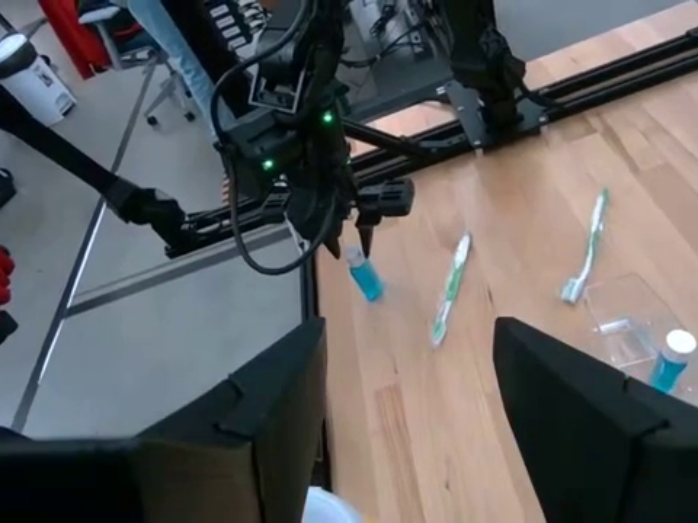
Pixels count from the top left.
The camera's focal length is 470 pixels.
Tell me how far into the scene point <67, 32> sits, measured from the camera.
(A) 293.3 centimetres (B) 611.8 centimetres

(A) 293.3 centimetres

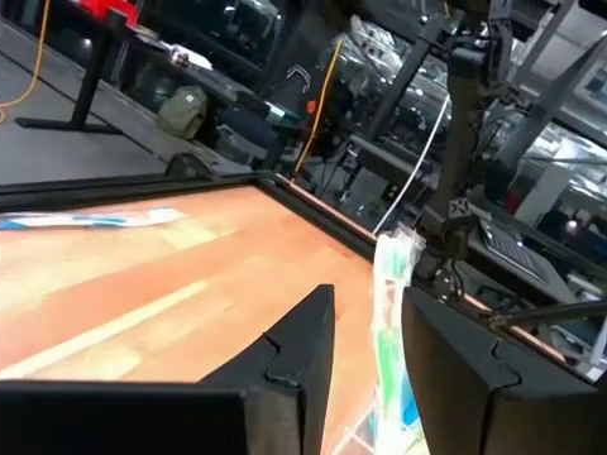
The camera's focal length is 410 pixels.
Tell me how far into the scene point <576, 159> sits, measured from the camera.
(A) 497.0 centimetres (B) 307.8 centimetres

(B) 307.8 centimetres

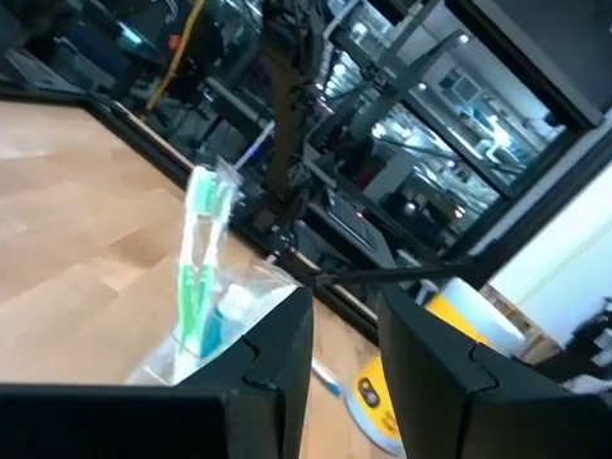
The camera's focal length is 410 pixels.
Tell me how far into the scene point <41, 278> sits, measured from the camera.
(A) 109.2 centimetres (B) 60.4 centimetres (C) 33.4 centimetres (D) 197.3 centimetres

(C) 33.4 centimetres

